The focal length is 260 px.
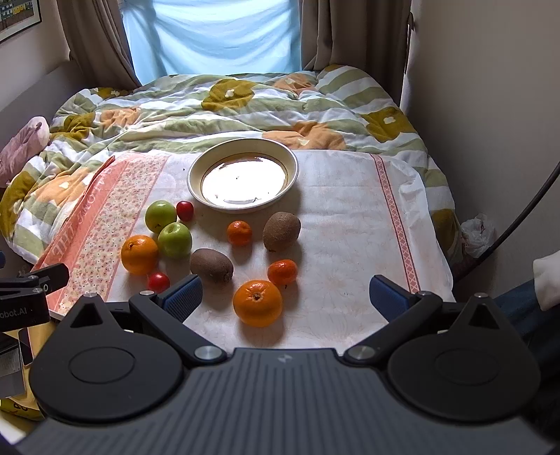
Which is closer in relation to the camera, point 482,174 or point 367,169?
point 367,169

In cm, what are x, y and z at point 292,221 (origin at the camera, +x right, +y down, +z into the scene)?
(1.3, 0.8, 37.0)

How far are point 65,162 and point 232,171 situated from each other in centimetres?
96.1

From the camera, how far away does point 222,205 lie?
44.0cm

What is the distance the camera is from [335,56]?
1.174 meters

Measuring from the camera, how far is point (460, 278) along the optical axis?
27.33 inches

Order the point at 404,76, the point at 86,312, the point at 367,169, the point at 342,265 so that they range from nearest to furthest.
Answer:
the point at 86,312, the point at 342,265, the point at 367,169, the point at 404,76

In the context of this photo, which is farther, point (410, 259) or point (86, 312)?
point (410, 259)

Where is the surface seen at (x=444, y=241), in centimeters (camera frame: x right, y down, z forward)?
(46.5, 7.6, 64.8)

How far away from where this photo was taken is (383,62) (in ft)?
4.129

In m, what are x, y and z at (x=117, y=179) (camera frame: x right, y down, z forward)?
(-0.384, -0.082, 0.513)

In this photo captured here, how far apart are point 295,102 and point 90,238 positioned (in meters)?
0.879

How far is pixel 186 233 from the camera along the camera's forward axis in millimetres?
362

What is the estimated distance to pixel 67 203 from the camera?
0.724m

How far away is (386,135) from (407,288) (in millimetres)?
734

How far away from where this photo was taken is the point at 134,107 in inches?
44.13

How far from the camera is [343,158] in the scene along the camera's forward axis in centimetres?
53.2

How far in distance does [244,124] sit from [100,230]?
0.699 m

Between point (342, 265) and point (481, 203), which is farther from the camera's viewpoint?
point (481, 203)

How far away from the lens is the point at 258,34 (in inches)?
53.10

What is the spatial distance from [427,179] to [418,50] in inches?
35.49

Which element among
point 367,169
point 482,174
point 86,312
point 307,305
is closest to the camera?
point 86,312

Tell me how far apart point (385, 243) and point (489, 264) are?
25.26 inches
